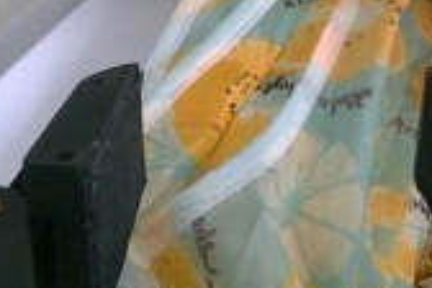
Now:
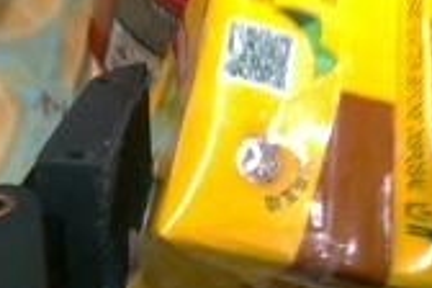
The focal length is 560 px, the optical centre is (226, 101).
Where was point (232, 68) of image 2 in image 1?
out of view
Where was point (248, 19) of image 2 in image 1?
out of view
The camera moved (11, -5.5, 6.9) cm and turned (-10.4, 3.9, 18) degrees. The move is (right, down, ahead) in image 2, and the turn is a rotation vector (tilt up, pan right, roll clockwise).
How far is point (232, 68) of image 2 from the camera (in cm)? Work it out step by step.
Match in image 1: out of view, so can't triangulate
Estimated depth ≈ 7.7 cm
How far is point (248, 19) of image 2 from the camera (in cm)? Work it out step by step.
Match in image 1: out of view, so can't triangulate
Estimated depth ≈ 8.1 cm
